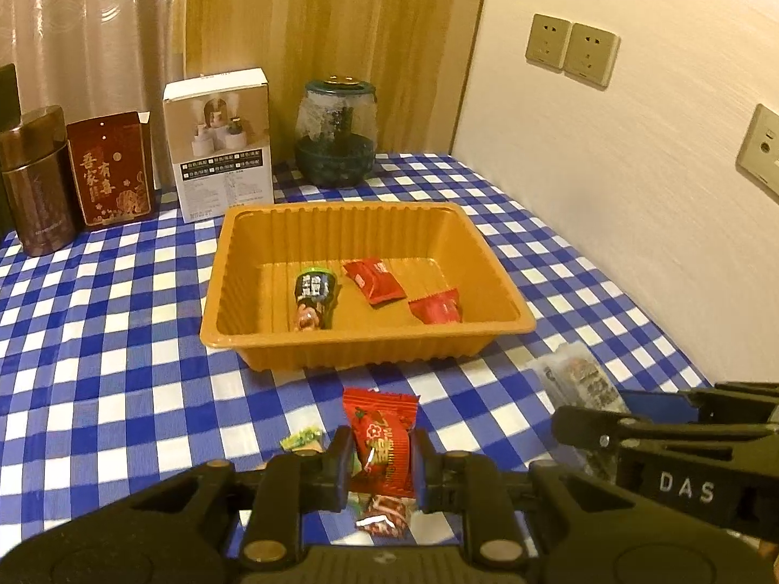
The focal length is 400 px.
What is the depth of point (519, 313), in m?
0.335
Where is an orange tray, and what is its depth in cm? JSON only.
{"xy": [431, 245], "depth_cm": 47.4}
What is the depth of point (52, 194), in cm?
37.5
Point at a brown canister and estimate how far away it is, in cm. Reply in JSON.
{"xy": [56, 216], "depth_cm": 39.5}
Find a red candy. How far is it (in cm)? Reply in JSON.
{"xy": [371, 274], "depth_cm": 41.1}
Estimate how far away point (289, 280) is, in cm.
42.8
